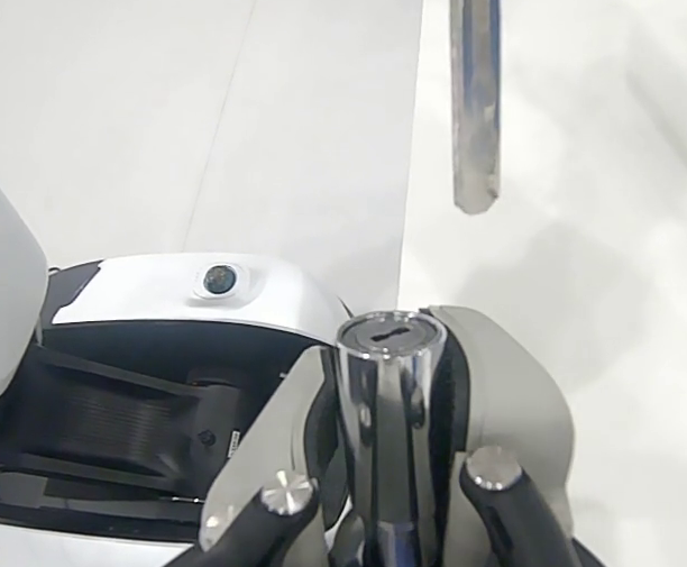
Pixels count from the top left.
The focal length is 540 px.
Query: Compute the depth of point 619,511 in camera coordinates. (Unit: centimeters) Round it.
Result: 26cm.
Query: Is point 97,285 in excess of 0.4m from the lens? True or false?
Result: True.
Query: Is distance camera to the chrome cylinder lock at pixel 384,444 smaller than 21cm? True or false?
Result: True.
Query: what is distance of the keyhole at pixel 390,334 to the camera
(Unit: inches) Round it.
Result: 4in.
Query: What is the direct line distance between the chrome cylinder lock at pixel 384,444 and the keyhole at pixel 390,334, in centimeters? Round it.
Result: 2cm.
